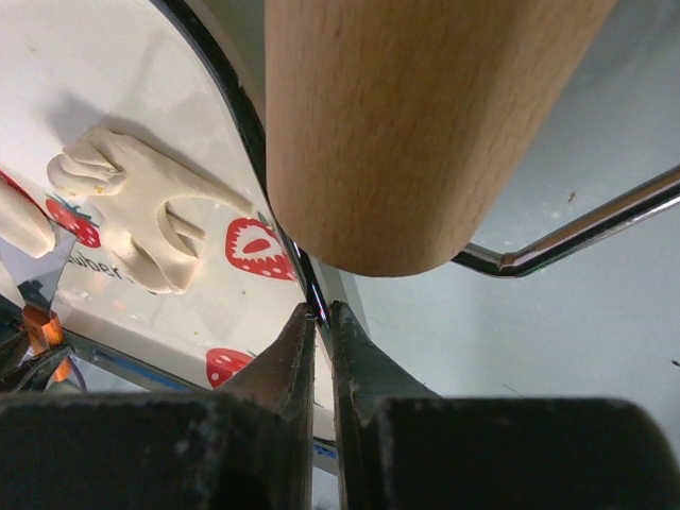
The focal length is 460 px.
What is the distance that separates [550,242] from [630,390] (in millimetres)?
64

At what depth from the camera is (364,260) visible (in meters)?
0.08

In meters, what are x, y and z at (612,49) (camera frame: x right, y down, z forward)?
(0.042, -0.032, 0.072)

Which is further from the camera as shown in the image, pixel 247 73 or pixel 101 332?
pixel 101 332

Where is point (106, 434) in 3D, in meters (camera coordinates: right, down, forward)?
(-0.017, 0.013, 0.032)

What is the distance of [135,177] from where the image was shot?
0.474 ft

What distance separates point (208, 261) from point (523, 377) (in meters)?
0.12

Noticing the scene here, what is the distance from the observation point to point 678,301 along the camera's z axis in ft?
0.34

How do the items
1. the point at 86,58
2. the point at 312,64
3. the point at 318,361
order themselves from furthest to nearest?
the point at 86,58
the point at 318,361
the point at 312,64

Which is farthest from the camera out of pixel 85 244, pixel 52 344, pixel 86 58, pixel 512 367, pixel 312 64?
pixel 52 344

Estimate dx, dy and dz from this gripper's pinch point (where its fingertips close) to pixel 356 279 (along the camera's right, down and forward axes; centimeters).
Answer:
(1.1, -0.9, 0.4)

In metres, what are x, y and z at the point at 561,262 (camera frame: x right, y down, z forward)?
(0.052, 0.002, 0.109)

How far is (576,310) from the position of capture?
0.12 metres

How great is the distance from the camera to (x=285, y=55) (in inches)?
2.51

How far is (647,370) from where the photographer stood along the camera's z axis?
0.408ft

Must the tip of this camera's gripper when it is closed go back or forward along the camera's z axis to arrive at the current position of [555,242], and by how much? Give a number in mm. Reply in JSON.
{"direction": "back", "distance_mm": 47}

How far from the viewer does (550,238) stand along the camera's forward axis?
0.339 ft

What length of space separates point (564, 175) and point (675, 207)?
20mm

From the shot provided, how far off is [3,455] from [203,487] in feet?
0.05

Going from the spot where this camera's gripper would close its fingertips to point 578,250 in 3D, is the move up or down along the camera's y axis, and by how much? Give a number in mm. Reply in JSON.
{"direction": "up", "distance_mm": 19}

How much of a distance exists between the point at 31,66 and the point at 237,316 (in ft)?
0.41

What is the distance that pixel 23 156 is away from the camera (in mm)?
188

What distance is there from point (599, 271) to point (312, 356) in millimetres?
69

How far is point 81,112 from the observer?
0.14 metres

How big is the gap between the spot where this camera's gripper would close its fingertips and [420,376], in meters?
0.06

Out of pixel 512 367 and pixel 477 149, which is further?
pixel 512 367

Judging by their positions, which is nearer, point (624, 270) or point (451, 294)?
point (624, 270)
